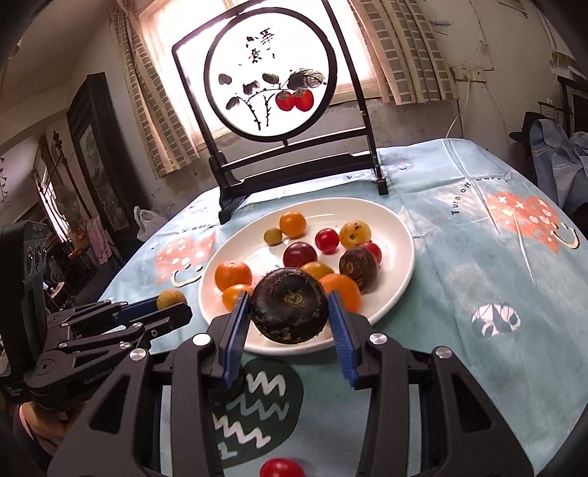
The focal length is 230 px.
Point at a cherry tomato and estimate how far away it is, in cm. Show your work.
Location: (327, 239)
Endpoints: (327, 228), (327, 253)
Span in pixels = 253 − 228 = 25 px
Actual span ≈ 3.1 cm
Depth = focal length × actual span / span in pixels = 230 × 3.1 / 25 = 28.5 cm
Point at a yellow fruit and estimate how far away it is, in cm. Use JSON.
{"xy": [170, 297], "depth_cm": 16.0}
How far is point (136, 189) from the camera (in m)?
1.362
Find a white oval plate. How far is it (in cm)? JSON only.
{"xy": [248, 247], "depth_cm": 34.0}
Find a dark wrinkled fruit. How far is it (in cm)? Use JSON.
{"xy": [289, 302], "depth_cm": 11.4}
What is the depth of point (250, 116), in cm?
42.9
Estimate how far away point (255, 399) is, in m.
0.158
